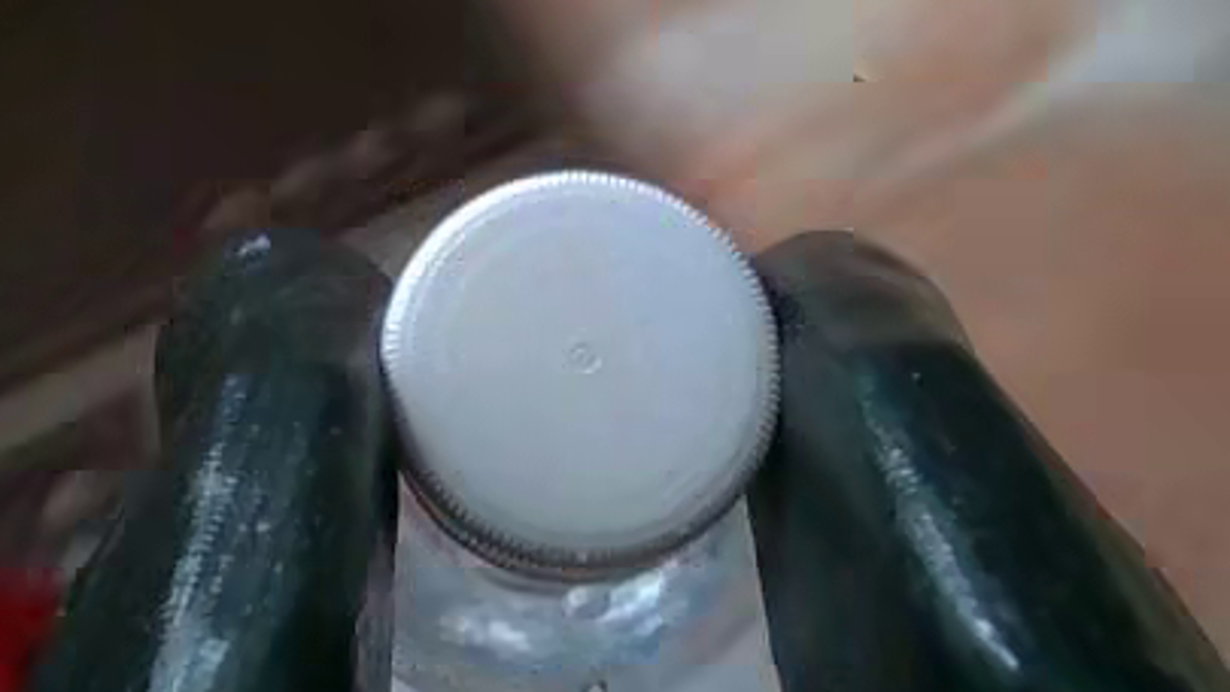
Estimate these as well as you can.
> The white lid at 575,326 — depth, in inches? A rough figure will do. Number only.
3
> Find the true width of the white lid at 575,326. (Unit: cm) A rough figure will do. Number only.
3
